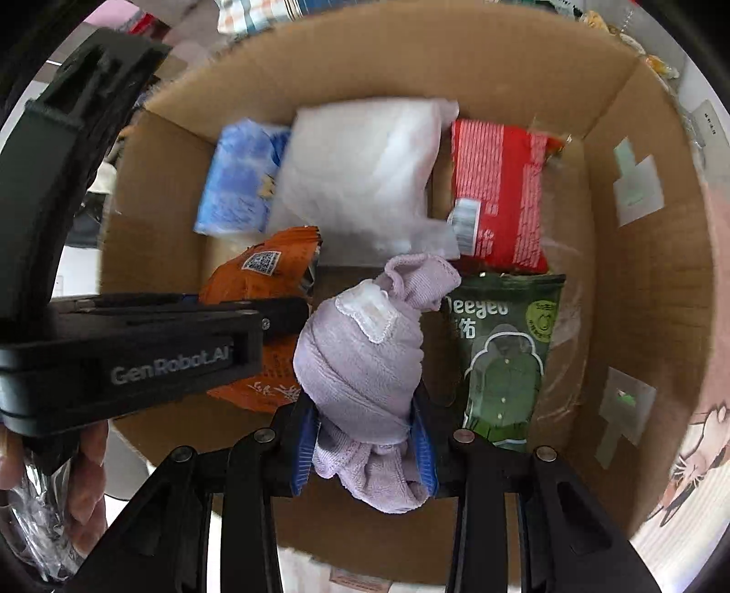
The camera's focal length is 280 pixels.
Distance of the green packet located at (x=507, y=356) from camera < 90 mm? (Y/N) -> N.
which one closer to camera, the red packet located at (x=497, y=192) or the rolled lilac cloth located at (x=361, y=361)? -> rolled lilac cloth
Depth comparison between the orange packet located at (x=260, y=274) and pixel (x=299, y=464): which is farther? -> orange packet located at (x=260, y=274)
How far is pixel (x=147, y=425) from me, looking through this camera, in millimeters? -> 157
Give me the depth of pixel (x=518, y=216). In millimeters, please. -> 129
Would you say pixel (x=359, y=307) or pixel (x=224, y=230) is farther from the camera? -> pixel (x=224, y=230)
